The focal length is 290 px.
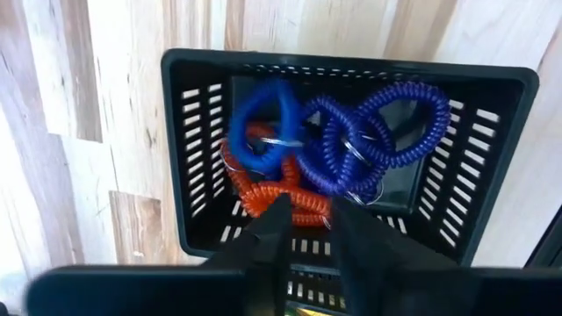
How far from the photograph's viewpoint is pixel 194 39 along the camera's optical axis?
173 mm

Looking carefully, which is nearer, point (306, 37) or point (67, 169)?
point (306, 37)

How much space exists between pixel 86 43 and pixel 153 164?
90 millimetres

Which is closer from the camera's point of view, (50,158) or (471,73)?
(471,73)

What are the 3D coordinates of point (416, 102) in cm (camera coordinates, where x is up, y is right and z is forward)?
(3.5, 8.0, 17.0)

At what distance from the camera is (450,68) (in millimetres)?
112

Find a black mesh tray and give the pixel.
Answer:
[492,176]

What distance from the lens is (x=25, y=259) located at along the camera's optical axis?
0.268 metres

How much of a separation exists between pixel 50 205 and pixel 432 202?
11.67 inches

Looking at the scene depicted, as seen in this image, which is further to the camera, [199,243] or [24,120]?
[24,120]

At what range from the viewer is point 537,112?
0.537 feet

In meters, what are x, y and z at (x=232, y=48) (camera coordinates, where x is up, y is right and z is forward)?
(0.068, -0.031, 0.173)

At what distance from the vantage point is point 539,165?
6.86 inches

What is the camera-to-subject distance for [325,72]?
0.460 ft

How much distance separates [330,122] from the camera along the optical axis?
0.158m

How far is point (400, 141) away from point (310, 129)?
60mm

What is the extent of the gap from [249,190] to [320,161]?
4.7 centimetres

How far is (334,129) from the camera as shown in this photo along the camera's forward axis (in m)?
0.158
